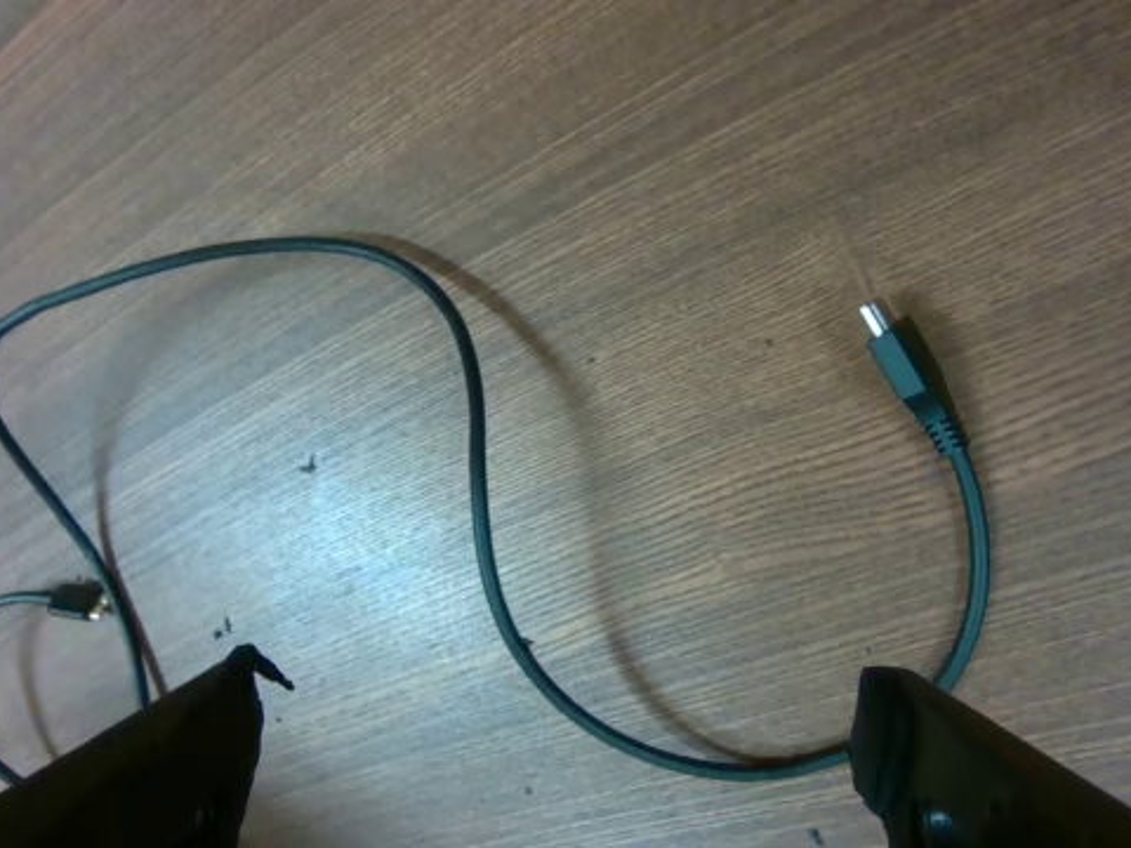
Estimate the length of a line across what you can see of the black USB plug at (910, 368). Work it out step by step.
Actual span ≈ 5.2 cm
Opposite edges: (872, 303), (959, 451)
Span in the image = √((959 - 872)² + (451 - 303)²) = 172 px
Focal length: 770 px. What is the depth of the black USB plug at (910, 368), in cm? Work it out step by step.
Depth = focal length × actual span / span in the image = 770 × 5.2 / 172 = 23.3 cm
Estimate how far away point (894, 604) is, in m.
0.241
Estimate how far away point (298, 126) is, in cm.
32.3
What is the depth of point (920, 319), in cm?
23.8
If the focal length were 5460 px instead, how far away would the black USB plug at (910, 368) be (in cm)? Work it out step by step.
Depth = focal length × actual span / span in the image = 5460 × 5.2 / 172 = 165.1 cm
